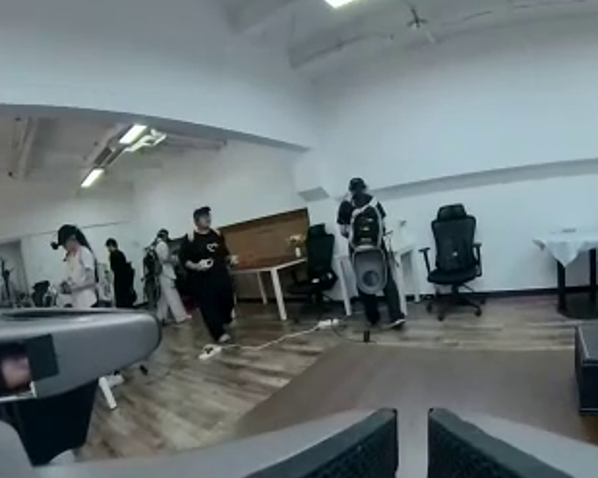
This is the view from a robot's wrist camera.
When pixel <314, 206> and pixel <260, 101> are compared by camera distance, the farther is pixel <314, 206>.
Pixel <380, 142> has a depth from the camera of 3.57 meters.
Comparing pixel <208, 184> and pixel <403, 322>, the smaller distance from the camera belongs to pixel <403, 322>.
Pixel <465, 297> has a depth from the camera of 2.97 meters.
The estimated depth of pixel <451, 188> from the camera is 3.10 meters.
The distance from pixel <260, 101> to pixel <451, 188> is 2.41 meters.
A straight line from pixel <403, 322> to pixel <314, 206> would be 2.12 meters long.
